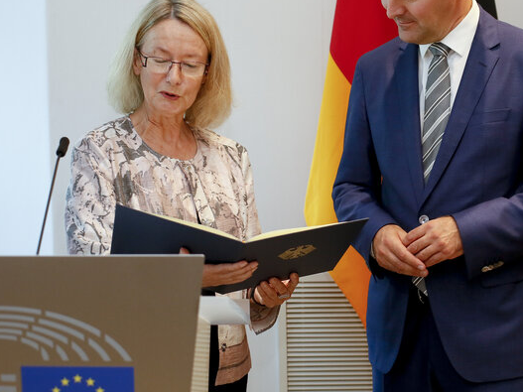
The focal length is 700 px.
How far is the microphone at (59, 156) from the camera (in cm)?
163.6
